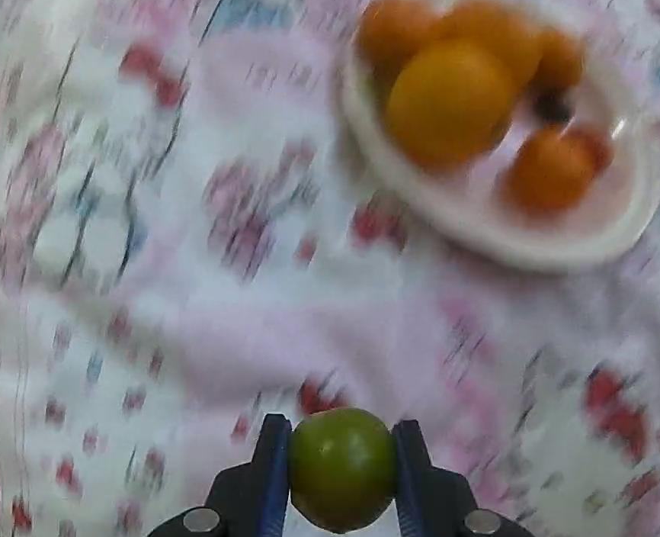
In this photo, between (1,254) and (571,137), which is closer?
(1,254)

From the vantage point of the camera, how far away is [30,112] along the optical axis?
0.677ft

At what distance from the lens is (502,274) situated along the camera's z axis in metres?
0.228

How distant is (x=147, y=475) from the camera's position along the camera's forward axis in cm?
16.7

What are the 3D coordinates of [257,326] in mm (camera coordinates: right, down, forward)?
(-31, 25, 199)

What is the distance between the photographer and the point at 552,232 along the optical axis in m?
0.234

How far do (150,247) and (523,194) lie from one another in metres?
0.185

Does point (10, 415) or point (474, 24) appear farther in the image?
point (474, 24)

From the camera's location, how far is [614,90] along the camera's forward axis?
0.849ft

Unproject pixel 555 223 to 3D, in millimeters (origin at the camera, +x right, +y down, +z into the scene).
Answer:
(124, -27, 238)

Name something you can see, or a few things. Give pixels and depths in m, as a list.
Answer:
- small green round fruit (342,468): 0.102 m
- plate (629,205): 0.233 m
- pink patterned cloth (154,296): 0.185 m

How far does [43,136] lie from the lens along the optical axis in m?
0.200

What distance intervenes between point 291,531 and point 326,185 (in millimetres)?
157

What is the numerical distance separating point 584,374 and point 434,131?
14.7 centimetres

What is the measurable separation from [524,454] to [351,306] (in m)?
0.113

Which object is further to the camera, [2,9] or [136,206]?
[2,9]

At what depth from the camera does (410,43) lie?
8.65 inches

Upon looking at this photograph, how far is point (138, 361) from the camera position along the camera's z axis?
182 mm
